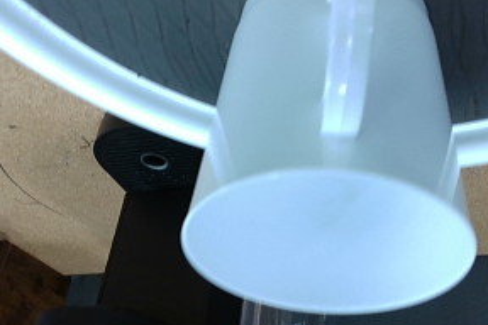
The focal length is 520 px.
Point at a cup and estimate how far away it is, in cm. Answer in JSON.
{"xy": [371, 239], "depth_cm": 14.8}
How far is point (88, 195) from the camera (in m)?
0.655
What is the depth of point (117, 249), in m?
0.538
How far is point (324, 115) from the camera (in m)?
0.105
